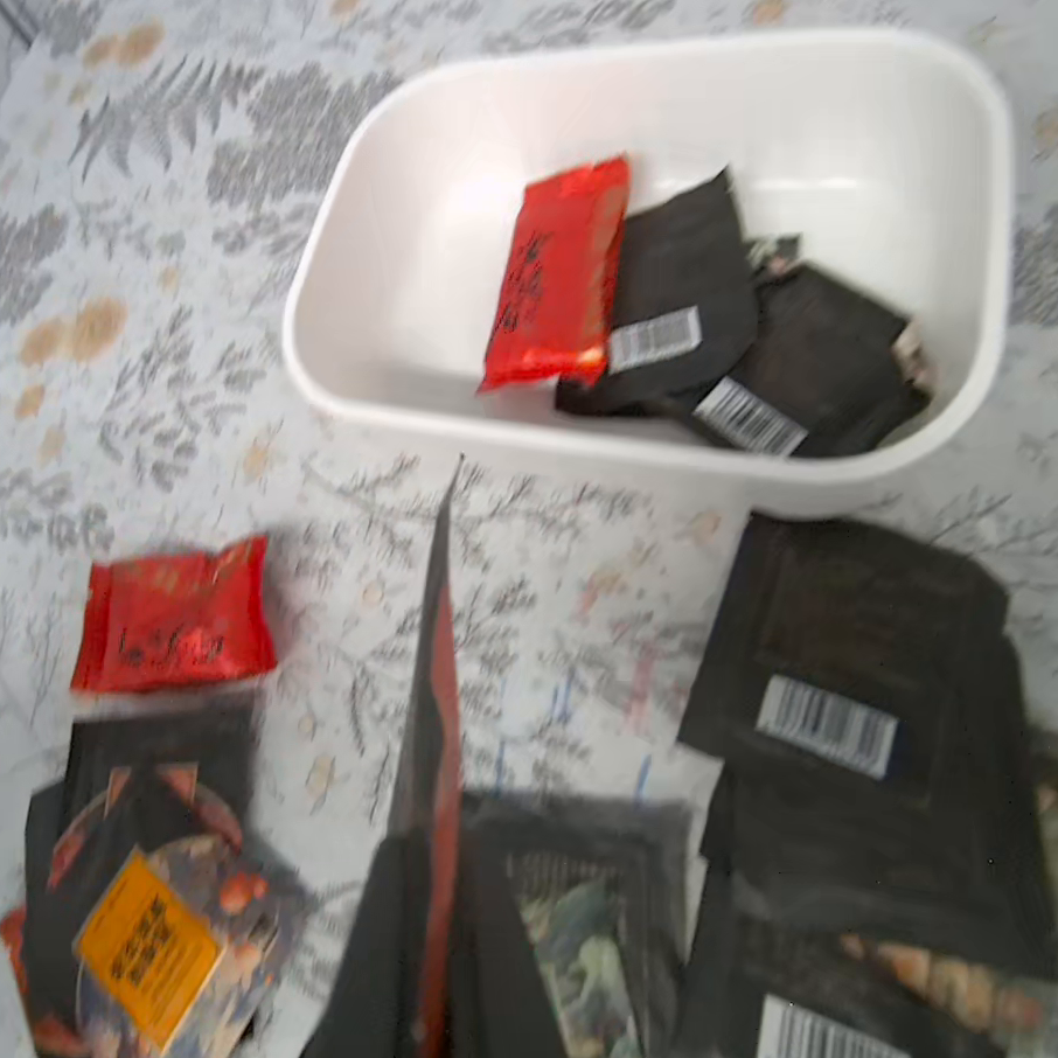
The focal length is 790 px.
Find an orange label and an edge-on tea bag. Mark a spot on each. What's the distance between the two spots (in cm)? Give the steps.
Orange label: pixel (145, 940), depth ≈ 28.0 cm
Edge-on tea bag: pixel (682, 318), depth ≈ 30.6 cm
Difference in the image plane ≈ 29.0 cm
Depth difference = 30.6 − 28.0 = 2.6 cm
Distance = √(difference in the image plane² + depth difference²) = √(29.0² + 2.6²) = 29.1 cm
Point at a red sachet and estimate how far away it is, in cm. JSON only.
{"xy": [557, 289], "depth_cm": 32.8}
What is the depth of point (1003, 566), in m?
0.253
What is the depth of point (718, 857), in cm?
23.8
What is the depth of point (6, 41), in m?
0.698
